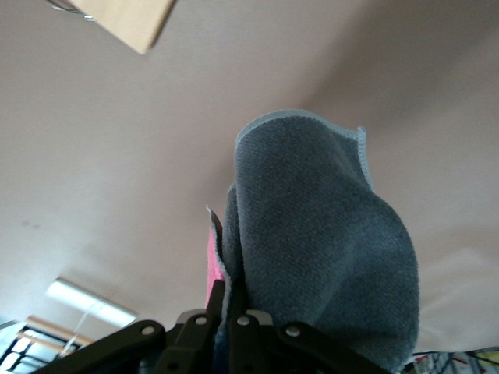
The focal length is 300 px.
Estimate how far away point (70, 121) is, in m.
0.431
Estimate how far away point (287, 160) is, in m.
0.165
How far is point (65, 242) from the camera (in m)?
0.656
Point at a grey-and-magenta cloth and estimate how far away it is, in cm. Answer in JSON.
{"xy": [321, 251], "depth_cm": 14.2}
